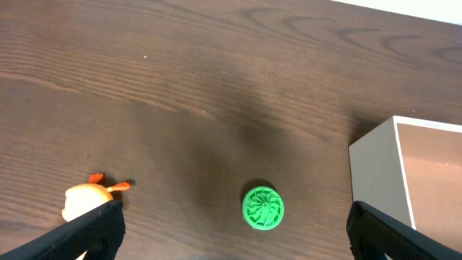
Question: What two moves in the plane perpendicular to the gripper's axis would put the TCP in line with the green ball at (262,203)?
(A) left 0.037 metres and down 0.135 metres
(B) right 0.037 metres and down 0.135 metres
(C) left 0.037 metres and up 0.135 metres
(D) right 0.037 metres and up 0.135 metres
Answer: (B) right 0.037 metres and down 0.135 metres

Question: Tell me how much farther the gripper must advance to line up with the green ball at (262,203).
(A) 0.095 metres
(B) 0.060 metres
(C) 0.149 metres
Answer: (C) 0.149 metres

